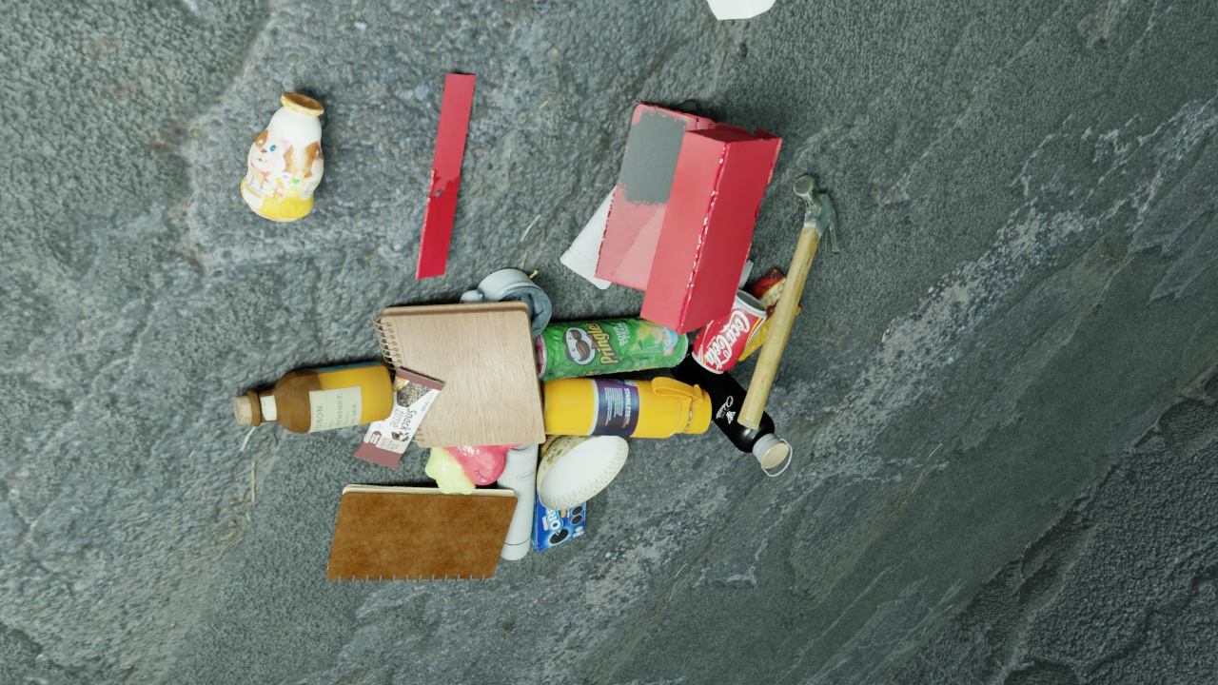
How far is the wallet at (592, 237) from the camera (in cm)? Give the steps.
Opposite edges: (616, 186), (560, 261)
Actual span across the view: about 11.1 cm
Span in pixels = sqrt((616 - 560)^2 + (261 - 186)^2) = 94 px
Focal length: about 870 px
Distance from the camera = focal length * actual span / span in pixels = 870 * 11.1 / 94 = 102.7 cm
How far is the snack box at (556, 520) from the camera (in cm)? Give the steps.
Opposite edges: (540, 497), (540, 551)
Actual span across the view: about 8.0 cm
Span in pixels = 551 - 497 = 54 px
Distance from the camera = focal length * actual span / span in pixels = 870 * 8.0 / 54 = 128.9 cm
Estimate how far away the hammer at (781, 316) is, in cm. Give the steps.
Opposite edges: (813, 177), (752, 428)
Actual span across the view: about 34.0 cm
Span in pixels = sqrt((813 - 752)^2 + (428 - 177)^2) = 258 px
Distance from the camera = focal length * actual span / span in pixels = 870 * 34.0 / 258 = 114.7 cm
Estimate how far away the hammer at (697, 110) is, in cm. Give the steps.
Opposite edges: (686, 99), (751, 275)
Actual span across the view: about 23.4 cm
Span in pixels = sqrt((751 - 686)^2 + (275 - 99)^2) = 188 px
Distance from the camera = focal length * actual span / span in pixels = 870 * 23.4 / 188 = 108.3 cm
